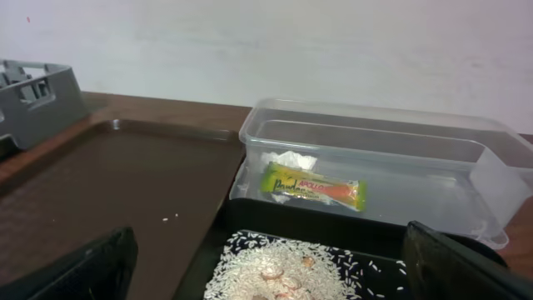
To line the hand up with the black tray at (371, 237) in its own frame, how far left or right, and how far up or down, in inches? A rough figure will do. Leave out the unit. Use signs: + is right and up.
+4, -5
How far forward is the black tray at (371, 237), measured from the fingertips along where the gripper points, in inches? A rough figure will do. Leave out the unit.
6
